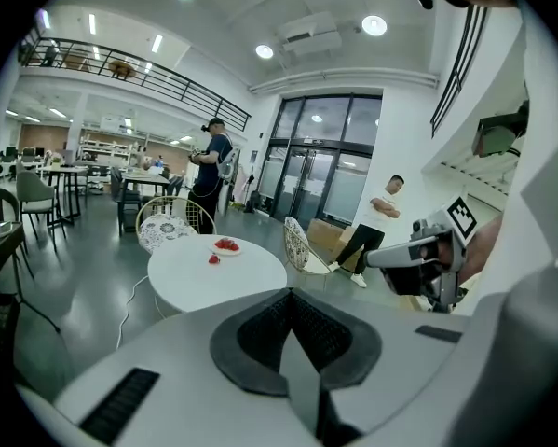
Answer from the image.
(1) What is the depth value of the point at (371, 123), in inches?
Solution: 110.5 in
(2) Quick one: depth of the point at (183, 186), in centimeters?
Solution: 500.9 cm
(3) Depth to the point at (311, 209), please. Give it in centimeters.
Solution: 393.4 cm
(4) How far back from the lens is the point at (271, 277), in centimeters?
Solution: 49.1 cm
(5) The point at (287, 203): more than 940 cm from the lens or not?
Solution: no
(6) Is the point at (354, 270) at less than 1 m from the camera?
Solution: no
